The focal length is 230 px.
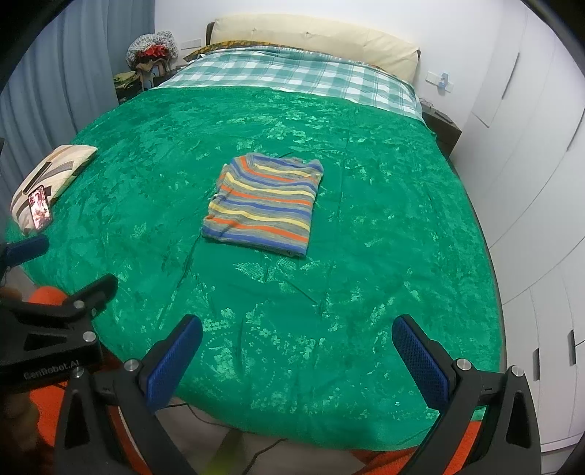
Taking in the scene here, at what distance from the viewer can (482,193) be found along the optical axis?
45.09 inches

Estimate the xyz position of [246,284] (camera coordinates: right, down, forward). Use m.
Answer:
(-0.079, 0.054, 0.341)

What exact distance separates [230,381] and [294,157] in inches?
20.44

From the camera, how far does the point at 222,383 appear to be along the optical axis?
25.3 cm

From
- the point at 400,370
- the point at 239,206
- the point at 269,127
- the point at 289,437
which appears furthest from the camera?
the point at 269,127

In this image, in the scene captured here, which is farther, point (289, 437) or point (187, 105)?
point (187, 105)

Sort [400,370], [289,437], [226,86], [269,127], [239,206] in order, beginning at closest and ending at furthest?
[289,437], [400,370], [239,206], [269,127], [226,86]

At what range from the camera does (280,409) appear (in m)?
0.243

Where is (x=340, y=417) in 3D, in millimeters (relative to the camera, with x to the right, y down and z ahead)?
(60, 231, 244)

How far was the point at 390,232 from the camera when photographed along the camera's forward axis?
0.449 m

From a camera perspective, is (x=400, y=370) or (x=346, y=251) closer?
(x=400, y=370)

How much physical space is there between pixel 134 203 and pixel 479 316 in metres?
0.815

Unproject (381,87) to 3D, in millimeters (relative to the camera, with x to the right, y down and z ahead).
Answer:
(522, -1008, 1061)

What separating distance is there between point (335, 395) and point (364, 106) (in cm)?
114.9

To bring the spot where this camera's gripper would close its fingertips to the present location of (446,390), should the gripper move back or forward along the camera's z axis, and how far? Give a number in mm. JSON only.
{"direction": "back", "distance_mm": 66}

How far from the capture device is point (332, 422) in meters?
0.239

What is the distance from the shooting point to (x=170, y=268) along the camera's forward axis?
34.1 cm

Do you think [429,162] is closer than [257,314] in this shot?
No

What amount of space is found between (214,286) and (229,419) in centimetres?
20.5

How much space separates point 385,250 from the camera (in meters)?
0.423

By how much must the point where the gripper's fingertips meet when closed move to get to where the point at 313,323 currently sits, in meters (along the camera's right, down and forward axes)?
(0.023, 0.073, 0.190)

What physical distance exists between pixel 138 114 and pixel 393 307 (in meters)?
1.217

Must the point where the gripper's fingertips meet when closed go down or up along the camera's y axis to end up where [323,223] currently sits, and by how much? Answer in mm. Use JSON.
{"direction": "up", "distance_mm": 88}

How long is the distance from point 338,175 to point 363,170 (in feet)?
0.276

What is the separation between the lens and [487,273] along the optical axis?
0.412m

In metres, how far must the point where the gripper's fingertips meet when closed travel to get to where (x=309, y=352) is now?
0.197

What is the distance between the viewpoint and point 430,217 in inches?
19.53
